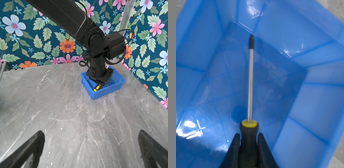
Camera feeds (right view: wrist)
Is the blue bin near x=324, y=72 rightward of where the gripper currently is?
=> yes
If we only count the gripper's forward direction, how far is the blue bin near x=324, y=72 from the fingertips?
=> 0.031 meters along the approach axis.
